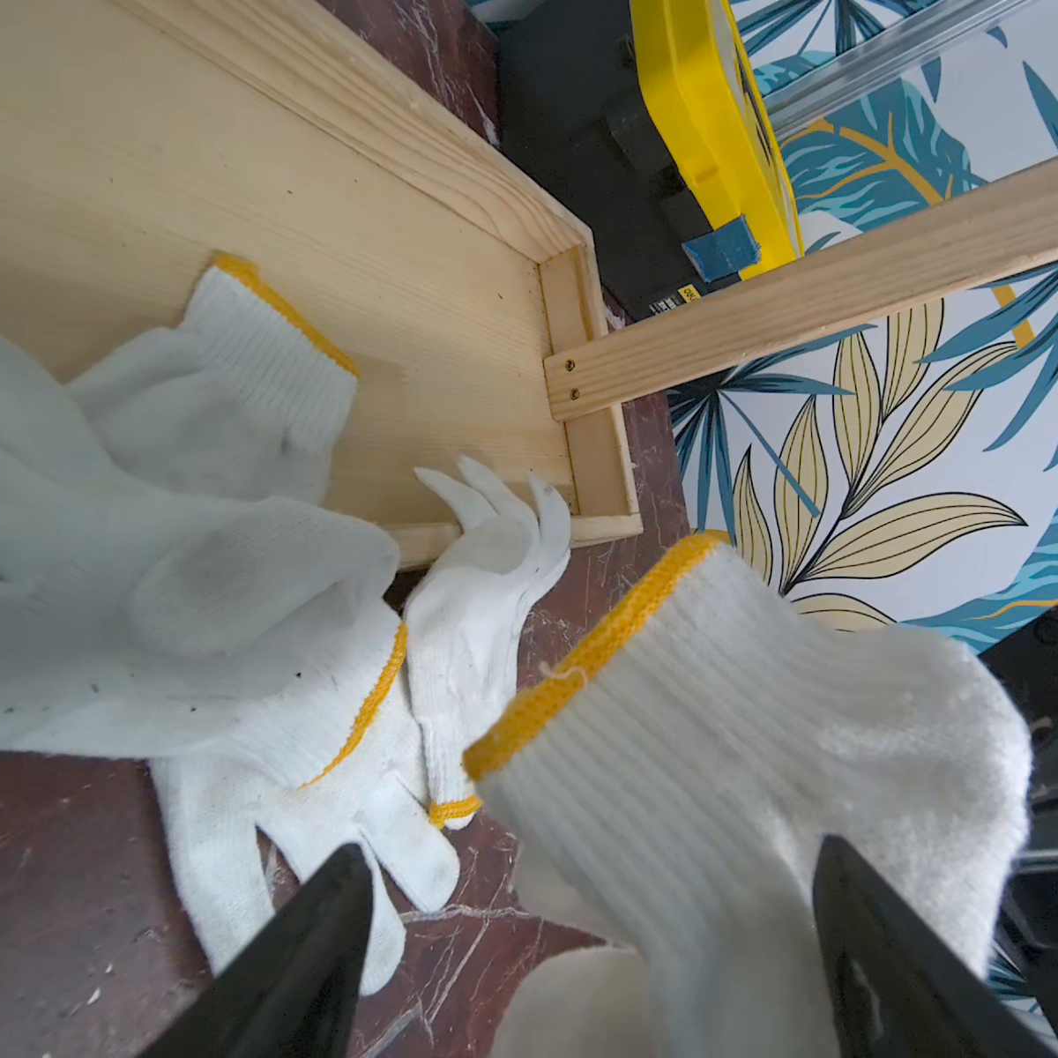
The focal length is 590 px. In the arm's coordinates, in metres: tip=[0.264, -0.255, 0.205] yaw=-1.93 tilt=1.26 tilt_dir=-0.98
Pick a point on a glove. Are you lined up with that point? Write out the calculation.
Glove: at (501, 563)
Spot straight below the gripper: (532, 858)
Error right in the image ≈ 0.099 m, after correcting for the viewing angle (in raw pixels, the point is left of the landing spot)
Error up in the image ≈ 0.098 m
Image right, in the arm's axes = (cos(yaw), sin(yaw)) = (cos(-1.93), sin(-1.93)) = (-0.352, -0.936)
Image up, in the arm's axes = (-sin(yaw), cos(yaw)) = (0.936, -0.352)
Move = error right × image right + error up × image up = 0.099 × (-0.352, -0.936) + 0.098 × (0.936, -0.352) = (0.057, -0.127) m
Goal = tip + move = (0.264, -0.255) + (0.057, -0.127) = (0.321, -0.382) m
Distance to move = √(0.057² + (-0.127)²) = 0.139 m
Lined up (within 0.02 m)? 0.139 ≥ 0.02, so no
